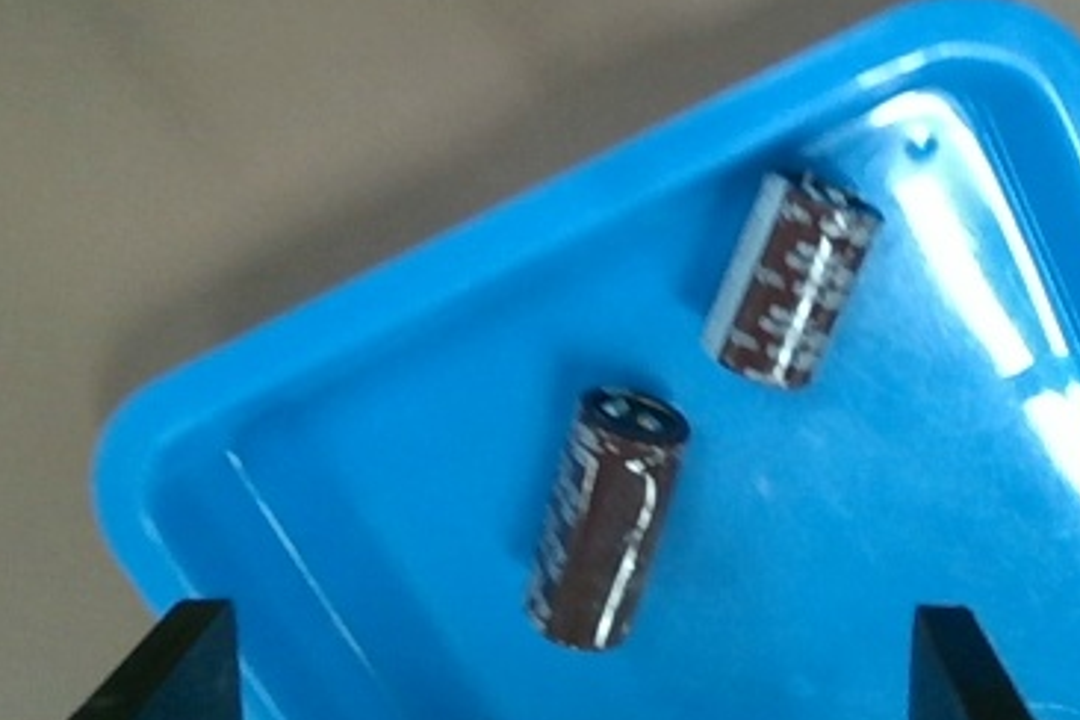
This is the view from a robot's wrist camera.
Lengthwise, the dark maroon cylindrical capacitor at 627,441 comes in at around 2.6 in.
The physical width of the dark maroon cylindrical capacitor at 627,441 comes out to 1.1 in.
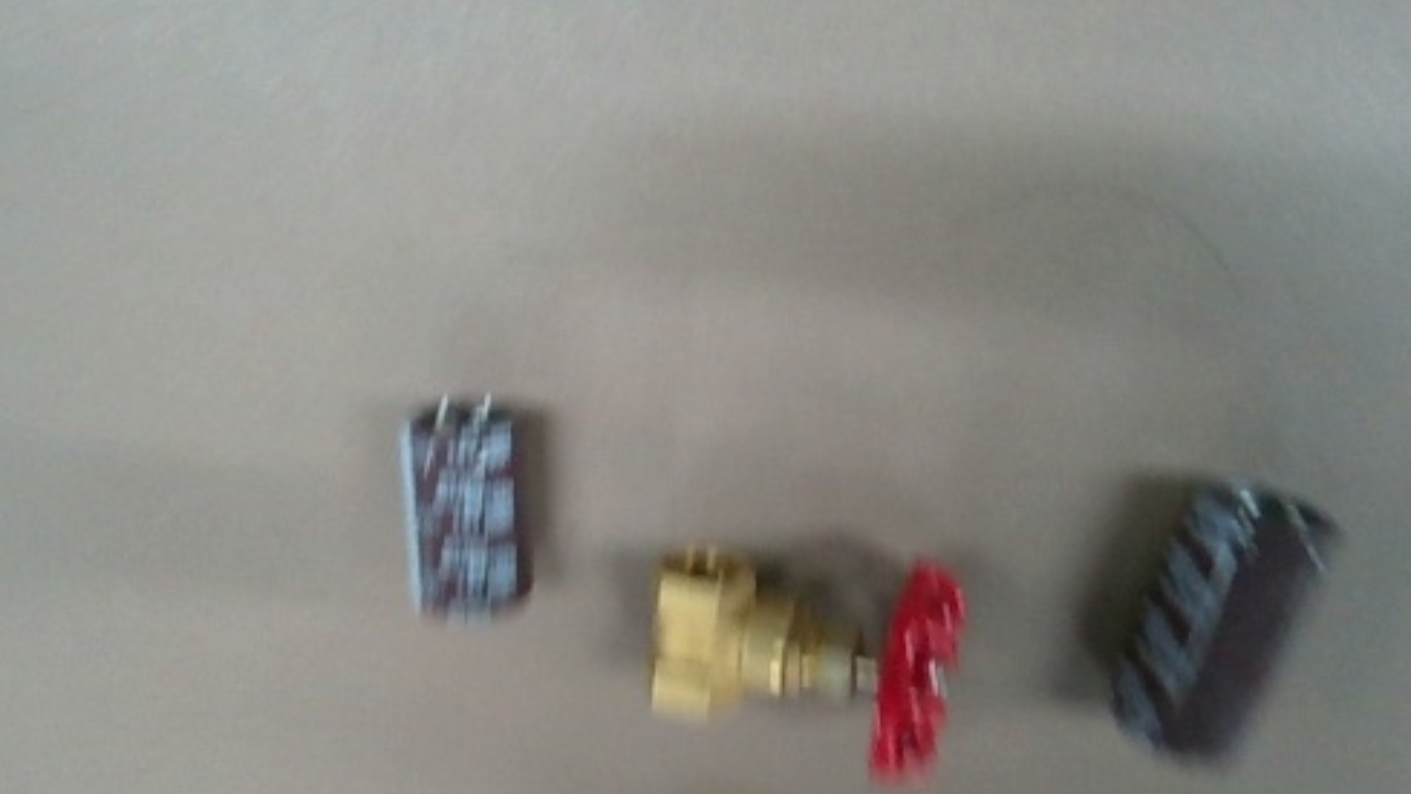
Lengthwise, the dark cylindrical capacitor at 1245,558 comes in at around 2.5 in.
